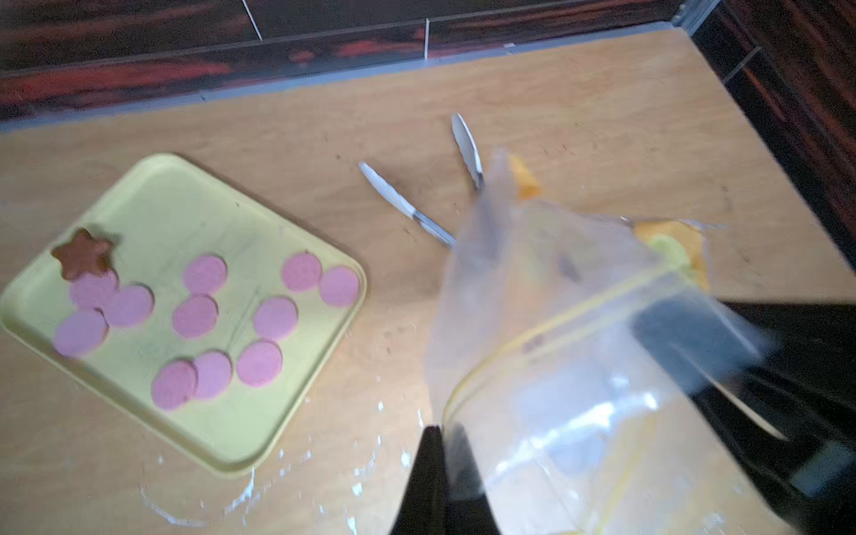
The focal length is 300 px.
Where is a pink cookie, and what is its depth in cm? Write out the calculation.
Position in the image: (260, 363)
Opposite edges: (245, 349), (274, 378)
Size in the image = √((274 - 245)² + (378 - 349)²) = 41 px
Actual size ≈ 4.2 cm
Distance from the camera = focal length · actual size / size in the image = 300 · 4.2 / 41 = 30.7 cm
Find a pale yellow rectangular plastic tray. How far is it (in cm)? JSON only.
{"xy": [170, 214], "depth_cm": 34.1}
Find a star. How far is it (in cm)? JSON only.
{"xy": [81, 255], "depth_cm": 31.6}
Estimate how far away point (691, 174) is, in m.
0.43
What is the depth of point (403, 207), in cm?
36.4
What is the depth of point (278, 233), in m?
0.34
